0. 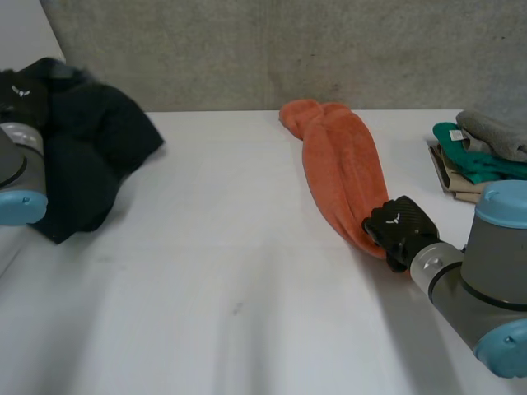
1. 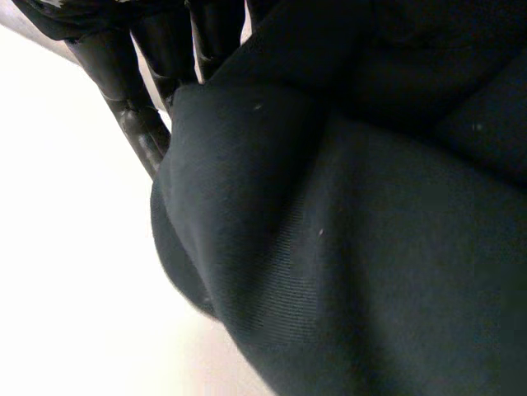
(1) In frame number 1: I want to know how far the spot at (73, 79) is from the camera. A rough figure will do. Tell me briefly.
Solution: 49cm, roughly.
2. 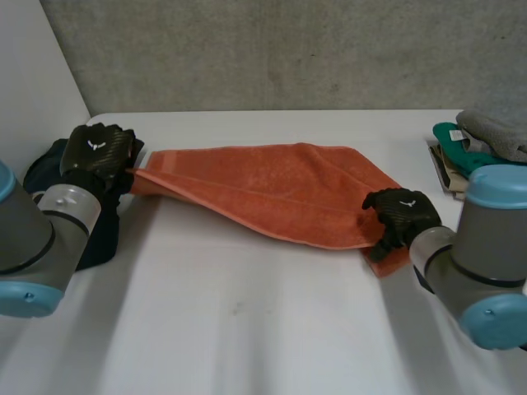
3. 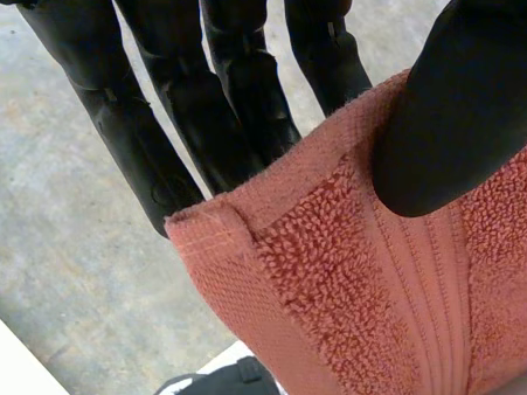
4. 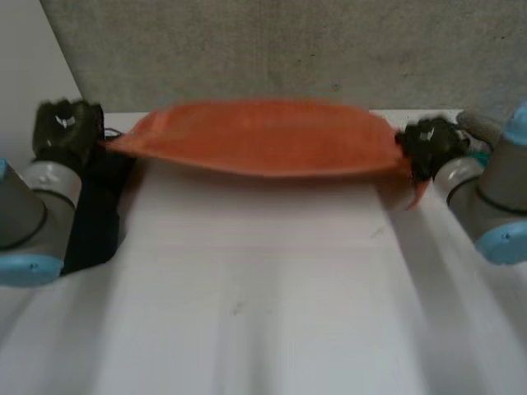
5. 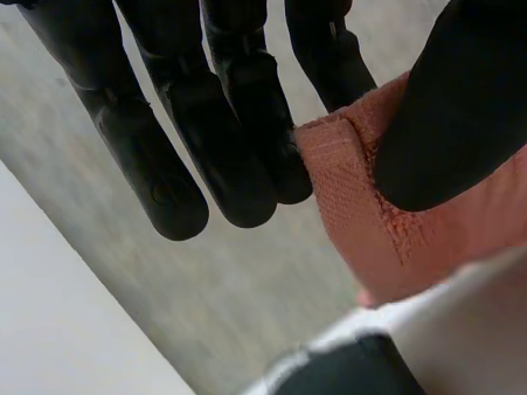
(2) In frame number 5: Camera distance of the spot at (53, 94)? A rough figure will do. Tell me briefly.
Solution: The depth is 61cm.
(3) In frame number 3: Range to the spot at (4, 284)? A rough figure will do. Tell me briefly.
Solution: Looks like 60cm.
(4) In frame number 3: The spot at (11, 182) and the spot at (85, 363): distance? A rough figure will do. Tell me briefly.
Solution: About 25cm apart.
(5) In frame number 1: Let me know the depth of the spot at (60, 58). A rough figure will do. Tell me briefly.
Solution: Somewhere near 50cm.
